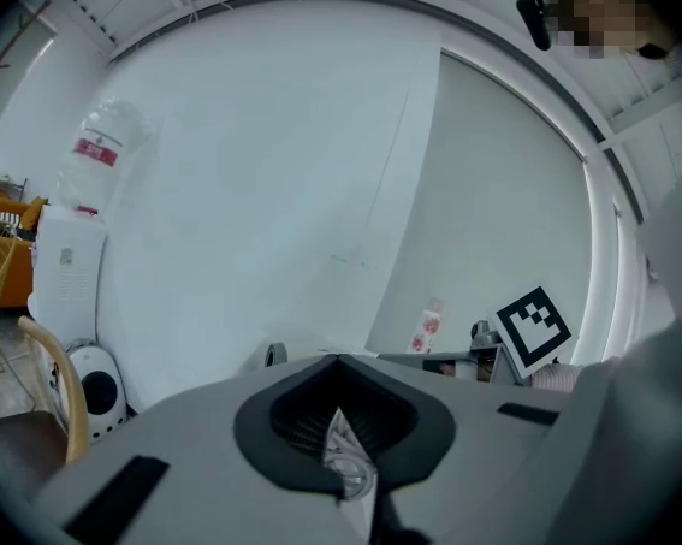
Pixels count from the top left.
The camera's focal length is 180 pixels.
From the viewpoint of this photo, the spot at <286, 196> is 0.427 m away.
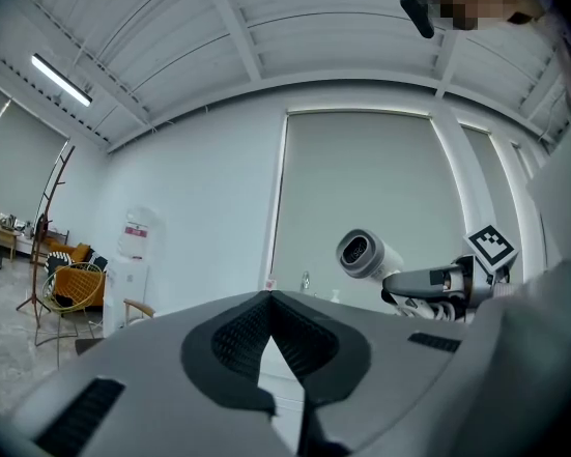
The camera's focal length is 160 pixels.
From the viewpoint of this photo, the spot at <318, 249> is 1.065 m away.
